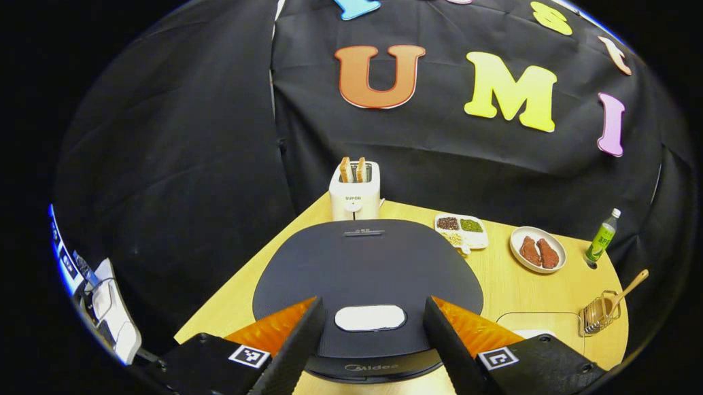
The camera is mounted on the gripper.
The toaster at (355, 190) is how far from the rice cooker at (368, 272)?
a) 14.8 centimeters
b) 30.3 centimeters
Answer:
b
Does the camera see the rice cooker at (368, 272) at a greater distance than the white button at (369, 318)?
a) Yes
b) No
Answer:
a
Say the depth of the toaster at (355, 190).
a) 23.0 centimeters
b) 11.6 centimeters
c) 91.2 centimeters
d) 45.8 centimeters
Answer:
d
